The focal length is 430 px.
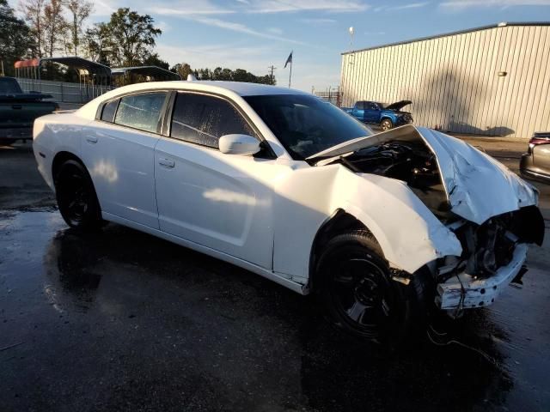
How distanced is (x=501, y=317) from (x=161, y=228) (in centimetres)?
288

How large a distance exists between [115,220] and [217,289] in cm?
151

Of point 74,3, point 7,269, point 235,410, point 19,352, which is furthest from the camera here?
point 74,3

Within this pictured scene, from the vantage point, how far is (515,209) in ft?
9.05

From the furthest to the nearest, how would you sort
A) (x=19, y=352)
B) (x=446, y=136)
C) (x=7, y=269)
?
1. (x=7, y=269)
2. (x=446, y=136)
3. (x=19, y=352)

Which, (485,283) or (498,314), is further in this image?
(498,314)

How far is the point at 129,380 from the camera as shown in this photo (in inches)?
95.1

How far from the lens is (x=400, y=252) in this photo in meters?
2.40

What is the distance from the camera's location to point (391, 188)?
2.54 metres

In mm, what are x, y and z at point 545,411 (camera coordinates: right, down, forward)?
(1402, 1067, 2254)

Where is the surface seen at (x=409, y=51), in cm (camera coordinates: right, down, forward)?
(879, -1008, 2841)

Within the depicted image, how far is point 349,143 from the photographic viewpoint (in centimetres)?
304

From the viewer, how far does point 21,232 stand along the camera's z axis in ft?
16.0

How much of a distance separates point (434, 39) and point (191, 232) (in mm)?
27744

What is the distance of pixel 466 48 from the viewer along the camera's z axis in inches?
1009

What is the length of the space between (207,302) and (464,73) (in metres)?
27.0

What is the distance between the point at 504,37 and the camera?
24.2 metres

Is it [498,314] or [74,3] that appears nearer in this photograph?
[498,314]

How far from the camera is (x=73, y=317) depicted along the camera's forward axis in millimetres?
3086

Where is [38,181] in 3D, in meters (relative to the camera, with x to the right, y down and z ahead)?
(-4.20, -0.43, 7.72)

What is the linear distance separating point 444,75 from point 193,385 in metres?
28.3

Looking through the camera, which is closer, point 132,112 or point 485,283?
point 485,283

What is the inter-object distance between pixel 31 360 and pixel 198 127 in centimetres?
206
